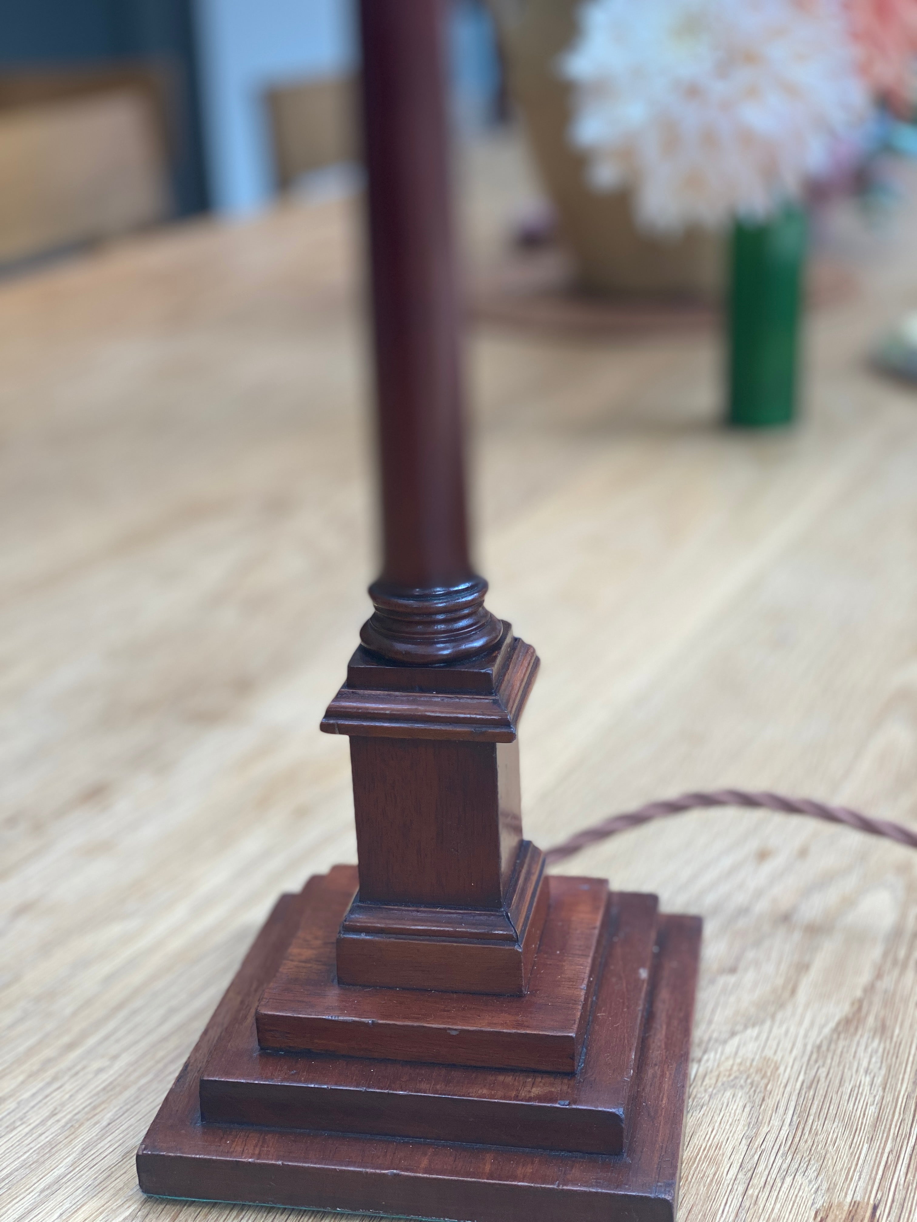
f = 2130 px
**need width of the green vase at pixel (767, 320)
Answer in millimetres.**
38 millimeters

**Check the length of the green vase at pixel (767, 320). Answer in millimetres.**
120 millimeters

